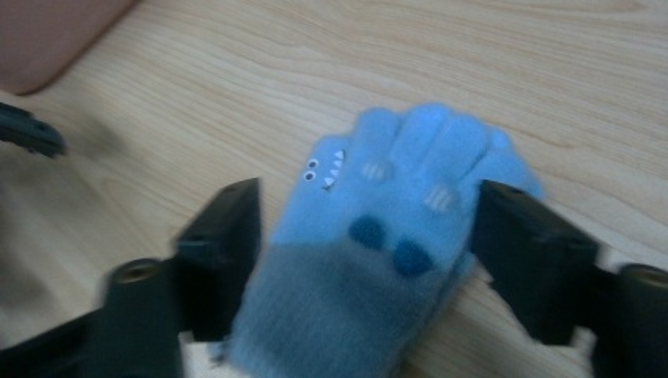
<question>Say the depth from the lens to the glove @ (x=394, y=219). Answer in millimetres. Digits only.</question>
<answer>131</answer>
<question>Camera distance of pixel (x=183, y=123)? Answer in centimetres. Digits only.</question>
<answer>20.3</answer>
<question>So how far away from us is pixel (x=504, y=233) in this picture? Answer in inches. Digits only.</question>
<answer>3.2</answer>
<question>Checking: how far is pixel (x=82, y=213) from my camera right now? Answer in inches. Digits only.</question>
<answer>7.5</answer>
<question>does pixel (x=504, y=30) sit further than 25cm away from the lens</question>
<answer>no</answer>
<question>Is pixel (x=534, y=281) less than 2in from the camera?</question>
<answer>no</answer>
